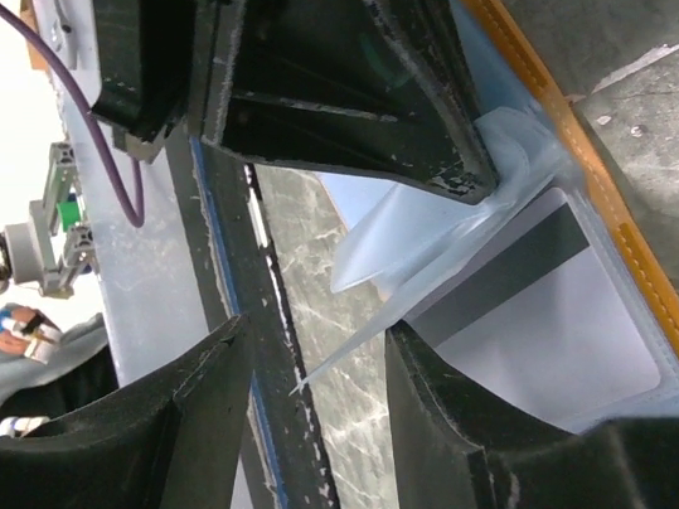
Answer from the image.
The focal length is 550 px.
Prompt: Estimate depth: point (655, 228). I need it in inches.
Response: 5.2 in or so.

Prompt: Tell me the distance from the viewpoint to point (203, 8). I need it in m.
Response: Depth: 0.108 m.

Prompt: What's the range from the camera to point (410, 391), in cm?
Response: Looks like 9.3 cm.

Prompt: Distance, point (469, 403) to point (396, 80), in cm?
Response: About 8.1 cm, straight-line.

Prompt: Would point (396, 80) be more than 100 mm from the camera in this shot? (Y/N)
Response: Y

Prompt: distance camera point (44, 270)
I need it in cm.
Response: The depth is 95.7 cm.

